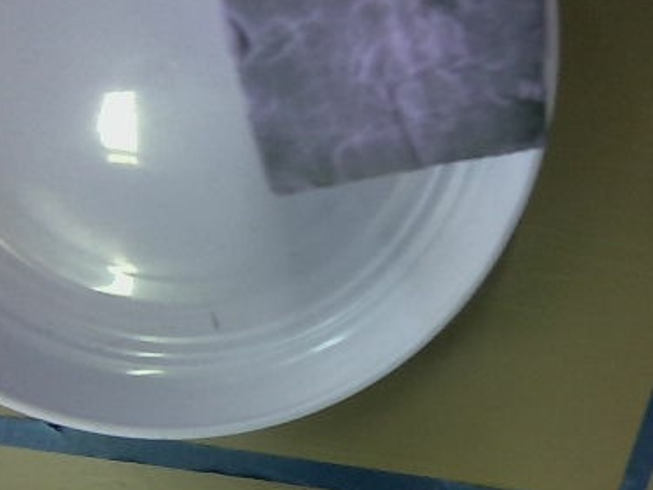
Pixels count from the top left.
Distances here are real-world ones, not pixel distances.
Input: Distance, the spot at pixel (206, 78) to the spot at pixel (435, 326)? Roughly is fine. Say it as you would aloud.
Output: Nine centimetres.
Input: How far into the scene is the spot at pixel (47, 253), counting from the camera? Roughly is fine. Say it as you would aloud.
Output: Twenty-three centimetres.
Input: Where along the depth axis is the spot at pixel (206, 78), counting from the camera? Roughly is fine. Say it as you would aloud.
Output: Twenty-two centimetres.
Input: Tell me the distance from the viewpoint to the spot at pixel (175, 393). Roughly is fine. Say it as you would aloud.
Output: Twenty-three centimetres.
Input: distance from camera to the spot at pixel (435, 326)? Roughly is fine. Say it as you would aloud.
Output: Twenty-one centimetres.
Input: depth of the spot at pixel (58, 213)
Roughly is fine. Say it as you would aloud.
Output: Twenty-three centimetres.
Input: Does the spot at pixel (307, 487) fall at a range of less than 40 centimetres from the camera? Reply YES or NO.
Output: YES.
Input: Compute the depth of the spot at pixel (32, 260) in camera coordinates. Roughly is fine. Say it as you would aloud.
Output: Twenty-three centimetres.
